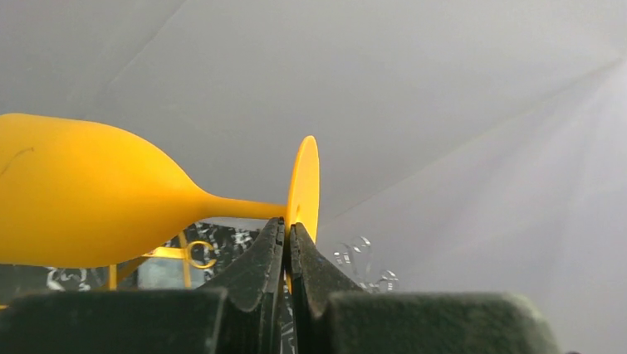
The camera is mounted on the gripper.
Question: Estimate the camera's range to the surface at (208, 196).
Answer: 14.6 centimeters

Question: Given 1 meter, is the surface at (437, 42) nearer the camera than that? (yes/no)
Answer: yes

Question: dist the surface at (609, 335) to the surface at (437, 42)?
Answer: 63.9 centimeters

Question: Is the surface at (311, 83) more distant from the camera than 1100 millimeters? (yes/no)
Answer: no

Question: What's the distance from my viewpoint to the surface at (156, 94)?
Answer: 53.6 centimeters

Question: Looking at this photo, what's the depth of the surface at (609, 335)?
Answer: 70.2 centimeters

